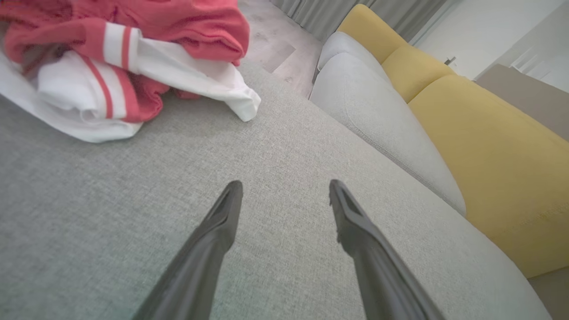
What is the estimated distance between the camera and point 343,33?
218.1cm

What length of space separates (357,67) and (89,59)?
3.845ft

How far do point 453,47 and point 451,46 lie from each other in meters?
0.030

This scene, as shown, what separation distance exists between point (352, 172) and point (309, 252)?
143mm

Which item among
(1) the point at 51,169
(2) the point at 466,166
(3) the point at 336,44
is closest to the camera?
(1) the point at 51,169

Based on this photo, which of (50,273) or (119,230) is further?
(119,230)

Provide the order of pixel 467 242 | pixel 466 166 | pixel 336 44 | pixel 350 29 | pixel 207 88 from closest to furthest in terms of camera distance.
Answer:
pixel 207 88, pixel 467 242, pixel 466 166, pixel 336 44, pixel 350 29

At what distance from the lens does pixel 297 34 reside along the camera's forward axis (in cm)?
256.5

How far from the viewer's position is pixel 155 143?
15.2cm

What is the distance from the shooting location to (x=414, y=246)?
244 millimetres

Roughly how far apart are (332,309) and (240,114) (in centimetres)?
18.1

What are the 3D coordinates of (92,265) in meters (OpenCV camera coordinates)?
(-0.093, 0.046, 0.100)

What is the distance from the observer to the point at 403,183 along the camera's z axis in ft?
1.161

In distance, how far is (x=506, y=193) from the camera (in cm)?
65.9

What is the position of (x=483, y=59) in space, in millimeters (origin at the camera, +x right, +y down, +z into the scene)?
(1464, -820, 1526)

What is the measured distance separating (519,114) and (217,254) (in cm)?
121.6

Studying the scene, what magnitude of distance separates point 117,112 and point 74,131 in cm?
2.6

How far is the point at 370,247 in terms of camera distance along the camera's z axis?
70mm

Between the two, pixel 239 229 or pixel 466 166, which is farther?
pixel 466 166

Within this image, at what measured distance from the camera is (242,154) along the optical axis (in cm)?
19.0

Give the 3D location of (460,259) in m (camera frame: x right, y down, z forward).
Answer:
(0.241, 0.123, 0.290)

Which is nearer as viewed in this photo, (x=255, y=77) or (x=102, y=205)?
(x=102, y=205)

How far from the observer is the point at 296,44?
87.32 inches
